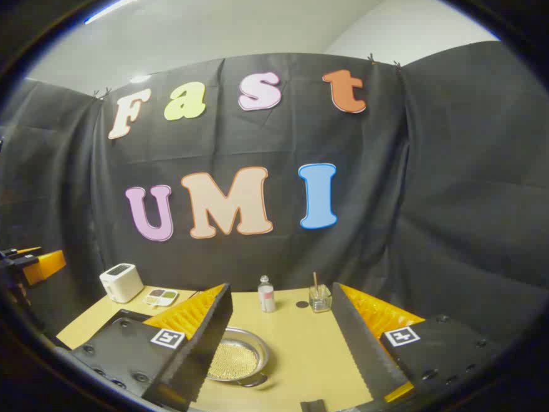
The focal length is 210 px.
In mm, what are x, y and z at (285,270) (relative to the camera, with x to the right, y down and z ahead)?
(49, 332, 867)

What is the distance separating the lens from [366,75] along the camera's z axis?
72.7cm

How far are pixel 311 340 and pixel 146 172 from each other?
1015mm

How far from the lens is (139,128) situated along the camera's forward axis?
732 millimetres

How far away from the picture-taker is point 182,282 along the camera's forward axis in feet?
2.834

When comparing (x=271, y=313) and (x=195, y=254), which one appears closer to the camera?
(x=271, y=313)

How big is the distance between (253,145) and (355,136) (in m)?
0.452

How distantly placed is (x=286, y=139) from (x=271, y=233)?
0.447 m

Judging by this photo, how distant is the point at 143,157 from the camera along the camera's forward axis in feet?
2.479

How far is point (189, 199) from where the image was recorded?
796 mm

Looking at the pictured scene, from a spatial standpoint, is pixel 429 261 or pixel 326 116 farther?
pixel 326 116

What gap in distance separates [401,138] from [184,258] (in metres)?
1.206

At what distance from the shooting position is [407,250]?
73.2 centimetres

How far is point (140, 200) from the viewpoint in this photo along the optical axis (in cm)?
79.0

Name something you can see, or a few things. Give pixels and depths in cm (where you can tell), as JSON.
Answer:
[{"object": "yellow table", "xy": [312, 348], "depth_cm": 47.3}, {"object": "small bottle", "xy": [266, 294], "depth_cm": 68.6}, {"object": "shallow metal pot", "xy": [236, 360]}, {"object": "stick", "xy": [315, 282], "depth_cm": 75.0}, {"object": "white toaster", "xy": [120, 282]}, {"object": "small divided dish", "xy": [160, 296], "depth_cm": 77.4}]

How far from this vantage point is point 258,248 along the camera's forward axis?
2.765ft

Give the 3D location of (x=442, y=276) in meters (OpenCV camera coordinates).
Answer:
(0.623, 0.302, 0.500)
